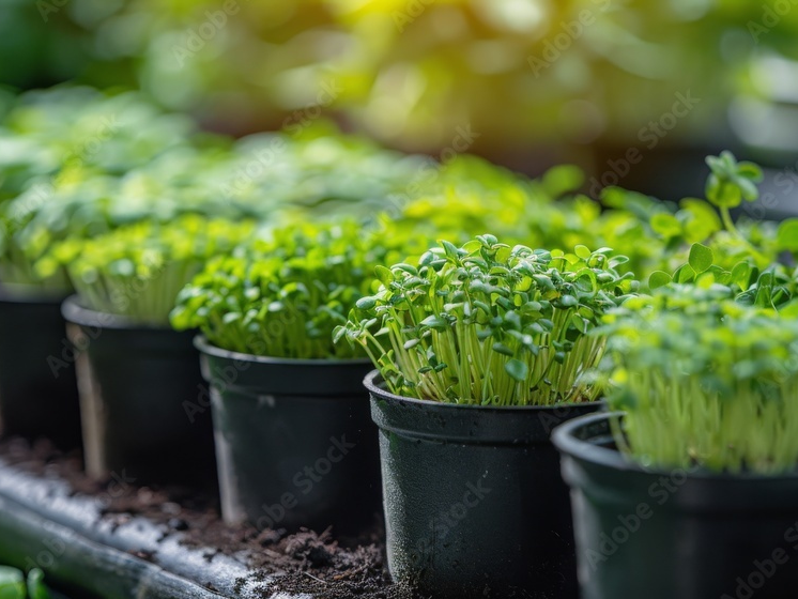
Operator: Which would the camera see as farther away: the microgreen sprout @ (491, 322) or the background plant in pot @ (290, 374)?
Robot: the background plant in pot
Operator: Which would the camera see as farther away: the black plastic pot @ (293, 442) or the spot at pixel (16, 395)?
Robot: the spot at pixel (16, 395)
Operator: Which would the camera see as farther away: the spot at pixel (446, 3) or the pot rim @ (381, 392)?
Robot: the spot at pixel (446, 3)
Operator: how far away is the spot at pixel (117, 456) from the camera in this shot
Robot: 0.74 m
Operator: How far is the spot at pixel (154, 448) from me, looking through this camera?
Robot: 0.73 m
Operator: What distance separates the spot at pixel (154, 448) from the background plant in pot @ (290, 374)?
Robot: 0.13 m
